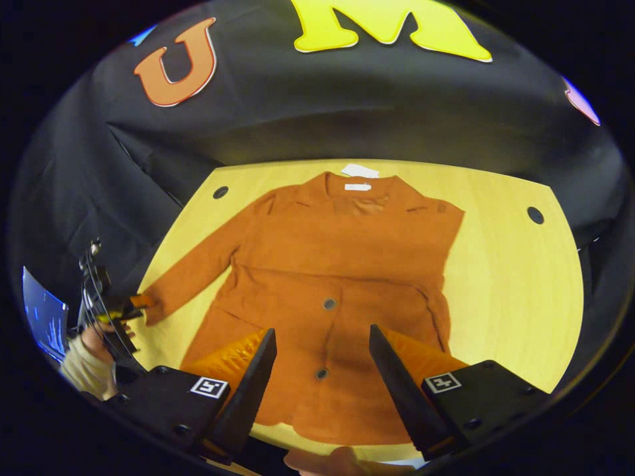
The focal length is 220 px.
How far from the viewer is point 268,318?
32.5 cm

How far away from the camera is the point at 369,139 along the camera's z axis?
0.45 meters

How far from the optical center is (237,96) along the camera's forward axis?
1.119 ft

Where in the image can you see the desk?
(505, 278)

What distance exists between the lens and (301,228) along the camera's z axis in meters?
0.42

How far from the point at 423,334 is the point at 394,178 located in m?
0.37

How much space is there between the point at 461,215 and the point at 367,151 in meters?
0.29

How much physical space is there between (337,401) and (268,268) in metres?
0.29

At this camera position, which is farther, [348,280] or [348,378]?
[348,280]

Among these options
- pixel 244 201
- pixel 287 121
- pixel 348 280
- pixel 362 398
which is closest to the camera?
pixel 362 398

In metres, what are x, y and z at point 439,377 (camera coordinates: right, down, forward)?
(0.052, 0.068, 0.061)

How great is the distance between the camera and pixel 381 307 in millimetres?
292

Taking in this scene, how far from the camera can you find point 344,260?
35.2cm

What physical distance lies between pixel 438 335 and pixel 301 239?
1.004ft

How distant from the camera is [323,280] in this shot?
34.2 centimetres

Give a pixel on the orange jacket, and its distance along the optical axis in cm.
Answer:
(333, 278), 34.0 cm

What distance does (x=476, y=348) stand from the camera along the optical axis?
0.22m

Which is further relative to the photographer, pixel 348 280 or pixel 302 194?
pixel 302 194

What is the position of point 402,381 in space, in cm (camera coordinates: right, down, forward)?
(4.0, 7.6, 7.2)
